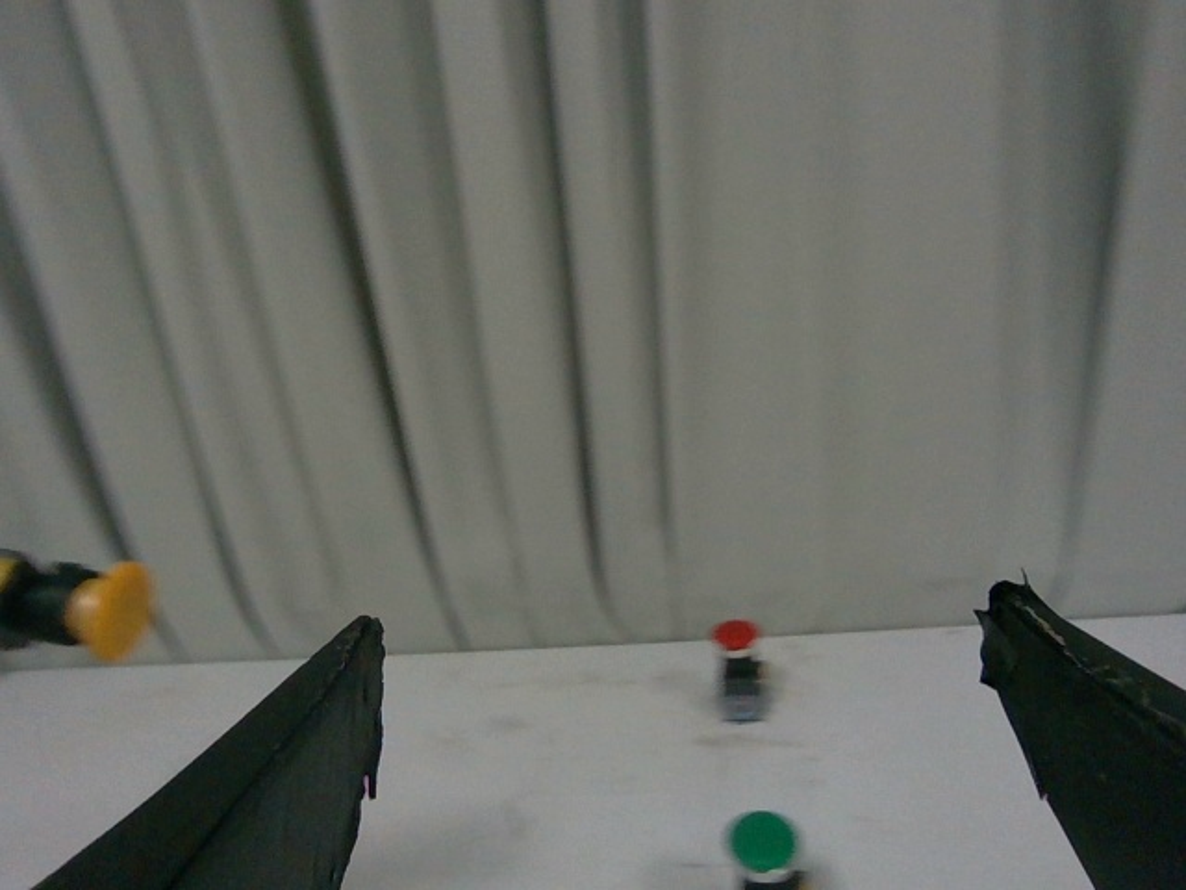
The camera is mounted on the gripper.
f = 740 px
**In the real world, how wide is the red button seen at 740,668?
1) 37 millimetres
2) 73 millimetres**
1) 37 millimetres

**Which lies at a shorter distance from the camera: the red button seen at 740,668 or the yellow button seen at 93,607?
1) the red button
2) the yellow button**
2) the yellow button

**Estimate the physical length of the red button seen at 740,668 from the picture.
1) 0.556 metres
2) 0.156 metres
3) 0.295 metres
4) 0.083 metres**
4) 0.083 metres

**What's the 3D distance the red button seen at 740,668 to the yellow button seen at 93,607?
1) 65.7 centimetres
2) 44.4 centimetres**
2) 44.4 centimetres

